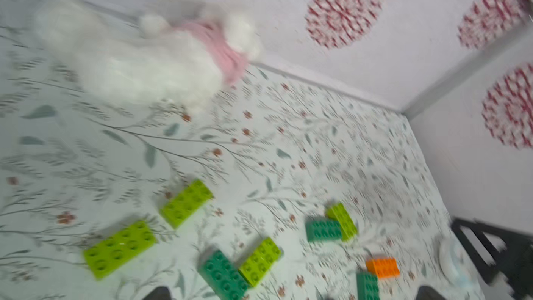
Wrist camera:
Question: For the gripper to distance itself from the lime green brick @ [114, 250], does it need to move left or right?
[a] left [b] right
Answer: [b]

Question: moving the gripper 20cm forward: do the fingertips end up short of the lime green brick @ [114, 250]?
[a] No [b] Yes
Answer: [a]

